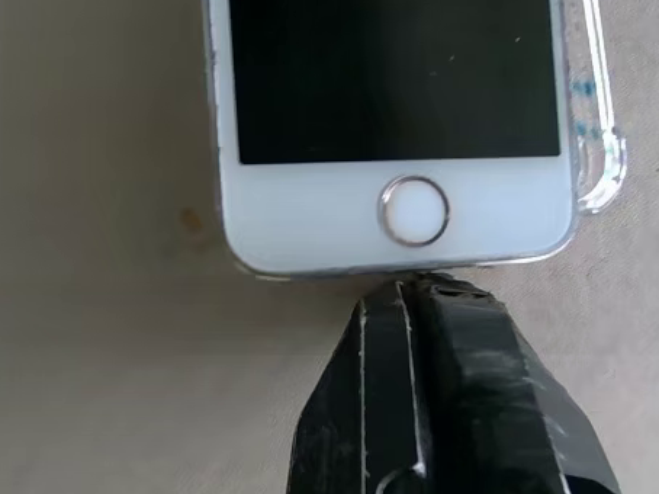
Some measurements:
[request] How far off is point [434, 262] from whoever took this picture, in cm?
[reply] 8.3
[request] Give me the depth of point [312, 125]. Report lengths in cm.
[reply] 8.1
[request] How big is the depth gap between point [579, 106] and point [7, 93], in cm?
[reply] 2.3
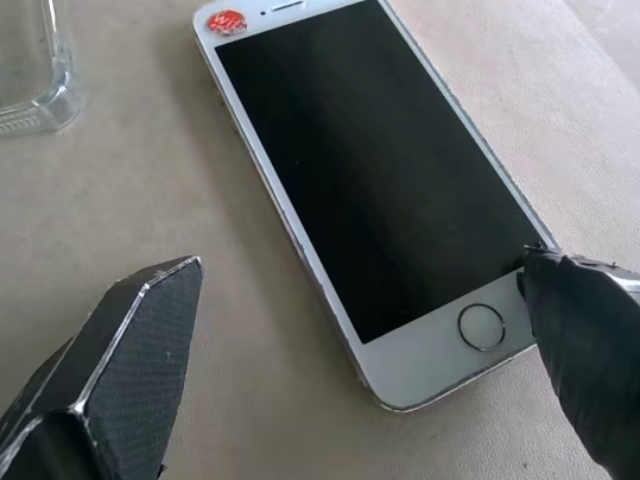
[request] How far off is point [601, 273] from whoever took this picture, in cm?
[reply] 7.4
[request] Give me the depth of point [330, 202]. Report lengths in cm.
[reply] 10.8
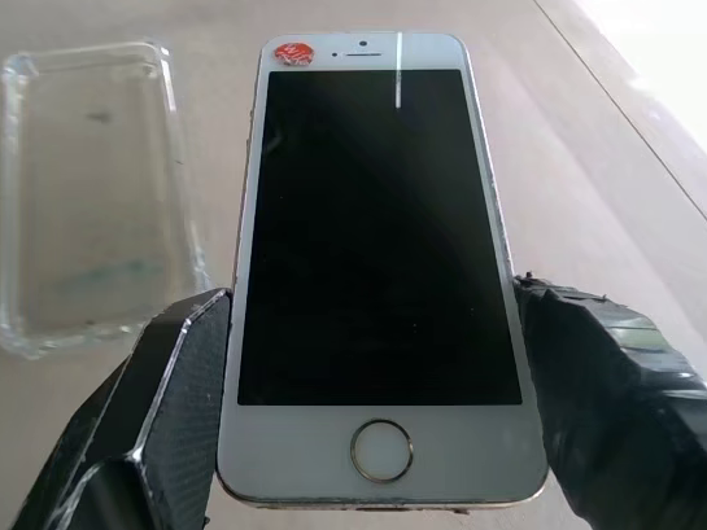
[request] How far off is point [379, 156] from whoever took this picture, in cm?
[reply] 11.6
[request] Give me the depth of point [488, 424]. Report lengths in cm.
[reply] 8.7
